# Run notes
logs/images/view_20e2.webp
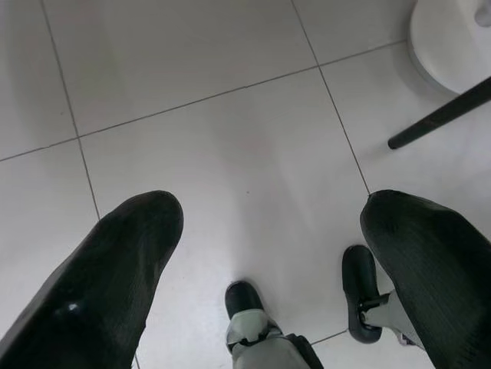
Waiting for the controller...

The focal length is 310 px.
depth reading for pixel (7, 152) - 650 millimeters
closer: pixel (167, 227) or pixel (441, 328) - pixel (441, 328)
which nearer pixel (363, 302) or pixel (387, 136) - pixel (363, 302)
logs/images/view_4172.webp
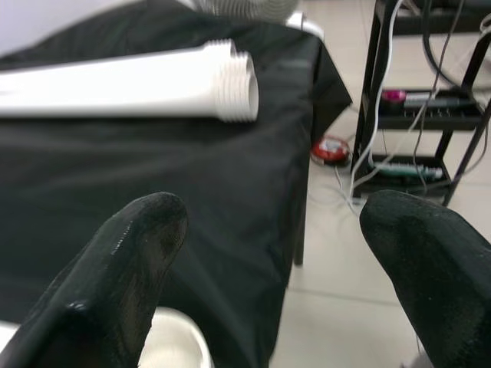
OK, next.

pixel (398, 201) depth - 87 millimeters
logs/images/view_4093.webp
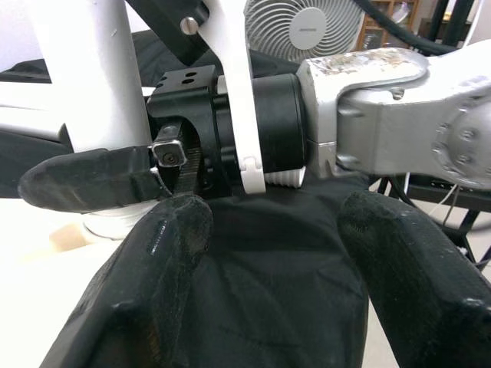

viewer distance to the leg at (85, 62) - 128 millimeters
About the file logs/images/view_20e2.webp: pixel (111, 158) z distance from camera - 662 millimeters
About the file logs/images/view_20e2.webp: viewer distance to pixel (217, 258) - 645 millimeters
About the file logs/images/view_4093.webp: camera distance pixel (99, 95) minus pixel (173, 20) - 22 millimeters
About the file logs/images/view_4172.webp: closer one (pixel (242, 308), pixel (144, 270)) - pixel (144, 270)
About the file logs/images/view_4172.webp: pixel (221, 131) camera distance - 311 millimeters
